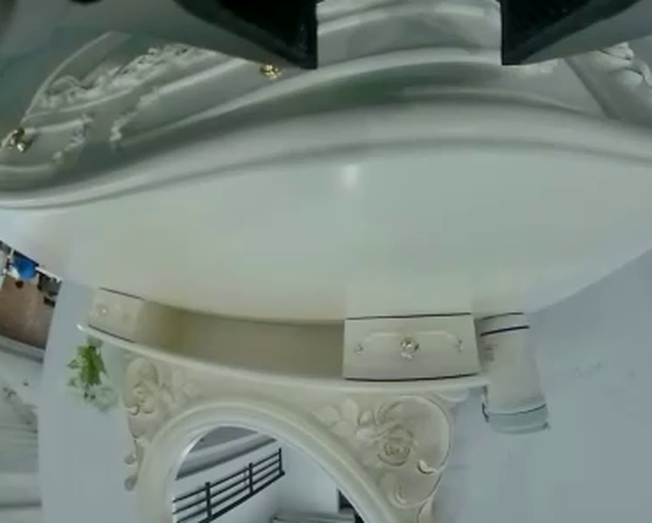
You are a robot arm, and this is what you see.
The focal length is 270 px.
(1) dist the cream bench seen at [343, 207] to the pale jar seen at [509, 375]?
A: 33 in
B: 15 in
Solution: B
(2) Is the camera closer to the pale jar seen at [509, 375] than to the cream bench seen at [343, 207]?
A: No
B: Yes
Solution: A
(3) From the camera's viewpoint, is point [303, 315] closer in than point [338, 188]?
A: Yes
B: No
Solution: B
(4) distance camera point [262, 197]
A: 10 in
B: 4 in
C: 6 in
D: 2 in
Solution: B
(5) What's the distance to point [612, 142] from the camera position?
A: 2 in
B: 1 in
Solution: A
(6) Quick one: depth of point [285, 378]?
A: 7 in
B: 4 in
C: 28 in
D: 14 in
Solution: D
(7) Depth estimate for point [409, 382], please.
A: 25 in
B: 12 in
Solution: B
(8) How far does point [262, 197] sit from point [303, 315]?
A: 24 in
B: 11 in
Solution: B
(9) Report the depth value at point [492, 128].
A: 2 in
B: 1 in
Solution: A
